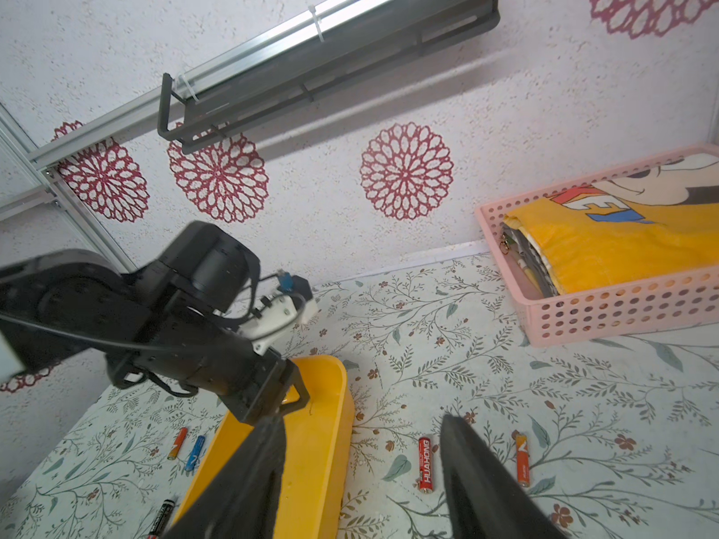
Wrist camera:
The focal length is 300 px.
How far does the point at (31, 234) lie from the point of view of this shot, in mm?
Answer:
That's 632 mm.
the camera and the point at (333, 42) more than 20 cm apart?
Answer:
yep
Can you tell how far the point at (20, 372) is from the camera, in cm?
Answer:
Around 18.9 cm.
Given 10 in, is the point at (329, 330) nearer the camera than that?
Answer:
nope
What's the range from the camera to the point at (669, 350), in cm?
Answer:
Roughly 32.9 cm from the viewpoint.
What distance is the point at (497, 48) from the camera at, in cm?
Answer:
43.3 cm or so.
